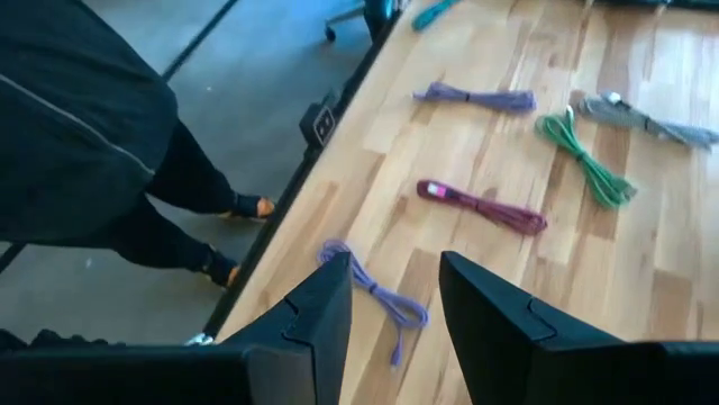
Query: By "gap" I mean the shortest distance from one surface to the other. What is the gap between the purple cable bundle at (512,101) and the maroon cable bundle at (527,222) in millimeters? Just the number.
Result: 153
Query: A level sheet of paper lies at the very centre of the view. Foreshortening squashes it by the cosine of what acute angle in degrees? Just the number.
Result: 29
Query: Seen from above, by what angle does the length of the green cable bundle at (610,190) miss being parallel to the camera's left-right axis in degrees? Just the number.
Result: 73
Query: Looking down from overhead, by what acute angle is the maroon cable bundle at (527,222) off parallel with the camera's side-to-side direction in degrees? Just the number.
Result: 26
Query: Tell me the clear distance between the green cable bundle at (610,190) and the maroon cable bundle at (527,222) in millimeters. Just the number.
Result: 74
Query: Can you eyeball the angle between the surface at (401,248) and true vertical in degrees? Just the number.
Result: 90
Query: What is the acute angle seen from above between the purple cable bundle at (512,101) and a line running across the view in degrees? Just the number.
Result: 16
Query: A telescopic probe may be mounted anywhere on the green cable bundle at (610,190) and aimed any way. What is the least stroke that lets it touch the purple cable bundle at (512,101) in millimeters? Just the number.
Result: 24
